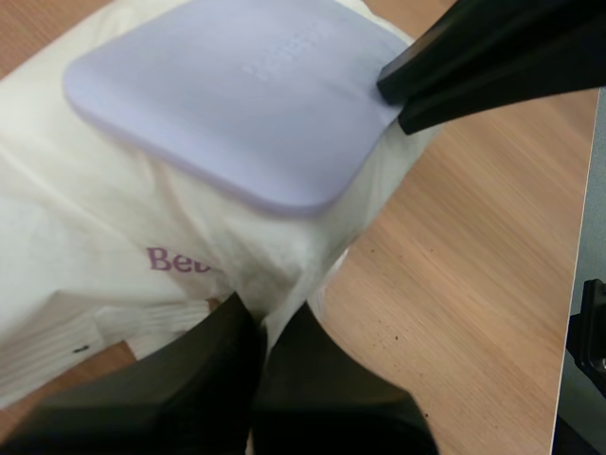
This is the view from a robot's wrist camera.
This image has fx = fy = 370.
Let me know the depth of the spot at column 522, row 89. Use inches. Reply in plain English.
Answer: The range from the camera to the spot at column 522, row 89 is 3.3 in.
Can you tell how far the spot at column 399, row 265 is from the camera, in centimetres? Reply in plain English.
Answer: The distance between the lens and the spot at column 399, row 265 is 18.8 cm.
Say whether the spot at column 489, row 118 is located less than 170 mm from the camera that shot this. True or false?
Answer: false
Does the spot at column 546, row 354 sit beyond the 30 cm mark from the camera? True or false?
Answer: false
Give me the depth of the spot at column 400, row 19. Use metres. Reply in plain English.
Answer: The camera sees the spot at column 400, row 19 at a depth of 0.323 m.
